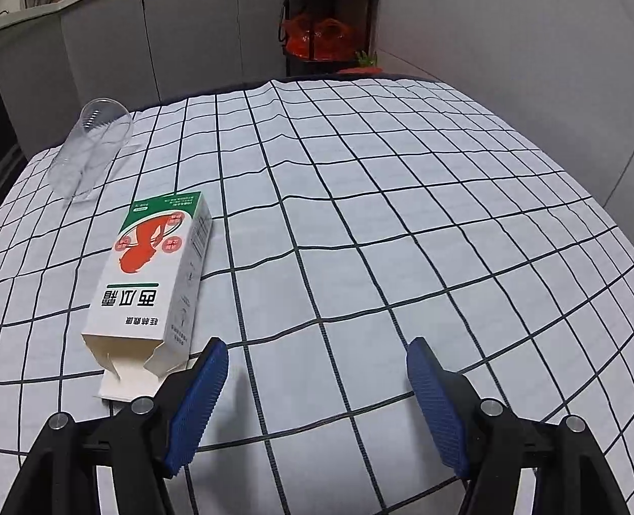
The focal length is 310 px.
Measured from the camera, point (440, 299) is 6.5 inches away.
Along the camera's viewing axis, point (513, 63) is 14.8 inches out.
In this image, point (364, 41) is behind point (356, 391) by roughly 25.9 inches.
